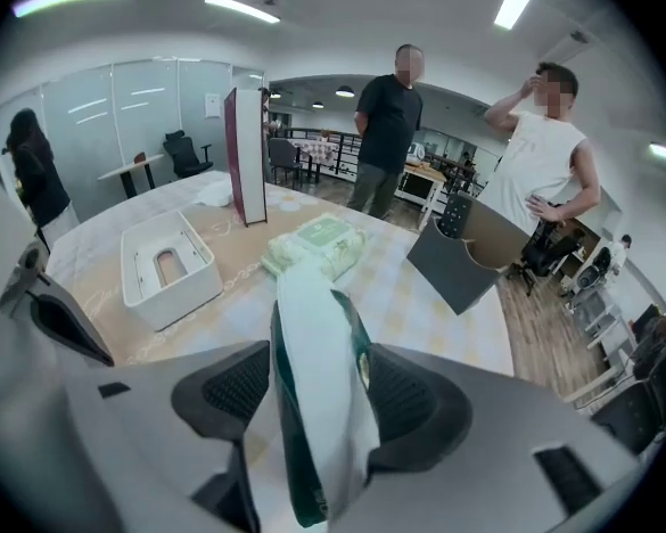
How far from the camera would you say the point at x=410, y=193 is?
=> 3.18 m
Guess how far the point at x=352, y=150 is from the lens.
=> 3.17 m
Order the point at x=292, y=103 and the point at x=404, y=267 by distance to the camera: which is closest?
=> The point at x=404, y=267
